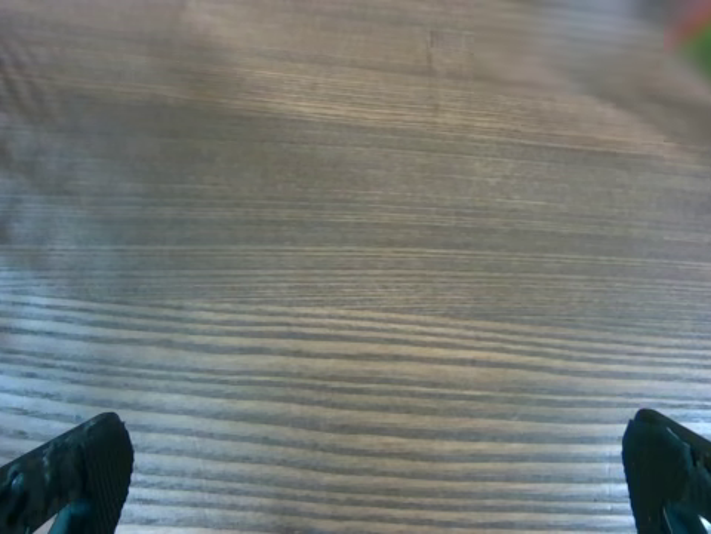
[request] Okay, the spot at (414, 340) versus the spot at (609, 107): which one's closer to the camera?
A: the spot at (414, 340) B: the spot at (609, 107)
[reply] A: the spot at (414, 340)
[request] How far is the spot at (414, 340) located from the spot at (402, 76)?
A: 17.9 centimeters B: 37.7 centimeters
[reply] A: 17.9 centimeters
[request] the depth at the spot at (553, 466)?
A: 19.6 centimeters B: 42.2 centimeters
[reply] A: 19.6 centimeters
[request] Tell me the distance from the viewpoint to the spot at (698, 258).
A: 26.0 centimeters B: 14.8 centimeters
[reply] A: 26.0 centimeters
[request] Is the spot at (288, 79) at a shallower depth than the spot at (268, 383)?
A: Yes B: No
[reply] B: No
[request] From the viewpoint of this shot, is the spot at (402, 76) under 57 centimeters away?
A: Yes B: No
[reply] A: Yes
